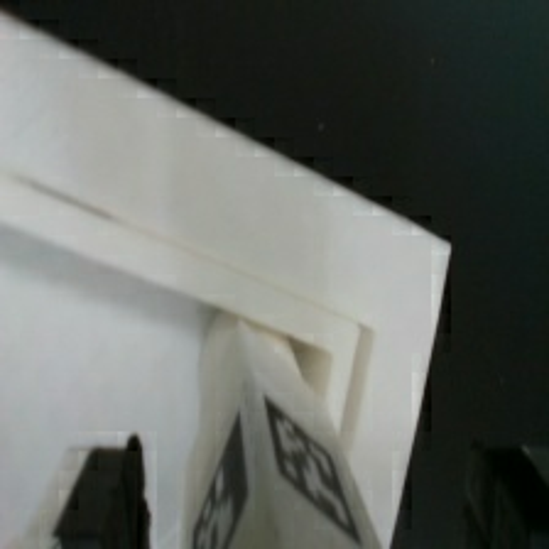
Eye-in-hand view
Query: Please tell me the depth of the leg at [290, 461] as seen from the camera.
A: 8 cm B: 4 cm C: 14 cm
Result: A
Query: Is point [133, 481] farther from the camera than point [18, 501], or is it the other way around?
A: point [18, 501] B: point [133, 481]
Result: A
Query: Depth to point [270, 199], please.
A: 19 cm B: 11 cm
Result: B
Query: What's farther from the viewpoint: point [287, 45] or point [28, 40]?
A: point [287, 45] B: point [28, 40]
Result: A
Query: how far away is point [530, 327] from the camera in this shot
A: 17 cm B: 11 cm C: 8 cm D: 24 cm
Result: A
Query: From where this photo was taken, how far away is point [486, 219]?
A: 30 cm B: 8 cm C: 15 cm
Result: C
